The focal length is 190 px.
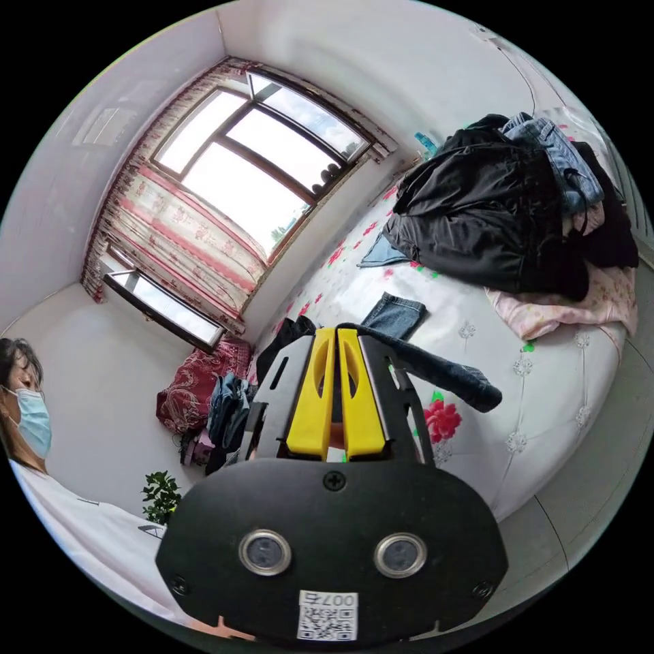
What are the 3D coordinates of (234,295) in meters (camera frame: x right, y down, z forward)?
(-0.963, -0.386, 1.792)

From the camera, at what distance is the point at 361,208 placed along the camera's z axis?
5.584 ft

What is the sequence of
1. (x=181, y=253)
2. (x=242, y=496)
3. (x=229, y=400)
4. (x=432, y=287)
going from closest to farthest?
(x=242, y=496) < (x=432, y=287) < (x=229, y=400) < (x=181, y=253)

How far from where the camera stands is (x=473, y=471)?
19.9 centimetres

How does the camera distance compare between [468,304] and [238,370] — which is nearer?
[468,304]

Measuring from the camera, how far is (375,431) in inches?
2.46

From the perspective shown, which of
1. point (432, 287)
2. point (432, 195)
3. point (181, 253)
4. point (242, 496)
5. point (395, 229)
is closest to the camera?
point (242, 496)

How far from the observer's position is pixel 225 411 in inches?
31.85

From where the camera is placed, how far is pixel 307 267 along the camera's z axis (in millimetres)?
1844

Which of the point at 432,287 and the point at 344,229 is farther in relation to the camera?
the point at 344,229

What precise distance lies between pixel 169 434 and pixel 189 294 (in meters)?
1.307

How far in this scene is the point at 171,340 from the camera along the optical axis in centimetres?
181.2

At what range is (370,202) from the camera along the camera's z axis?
168.0 cm

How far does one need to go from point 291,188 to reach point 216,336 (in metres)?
1.725

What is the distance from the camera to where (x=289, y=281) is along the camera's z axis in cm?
186.0

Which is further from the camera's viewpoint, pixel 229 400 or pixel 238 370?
pixel 238 370

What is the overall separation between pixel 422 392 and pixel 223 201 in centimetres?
223.0

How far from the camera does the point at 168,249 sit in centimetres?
139.0

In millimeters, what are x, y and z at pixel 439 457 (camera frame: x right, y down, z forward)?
(194, 218, 261)

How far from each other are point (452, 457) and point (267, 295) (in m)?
1.901

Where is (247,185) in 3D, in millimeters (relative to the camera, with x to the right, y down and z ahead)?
(-828, -1509, 1513)

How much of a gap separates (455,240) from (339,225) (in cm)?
165.3

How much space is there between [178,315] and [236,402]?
141.5 cm
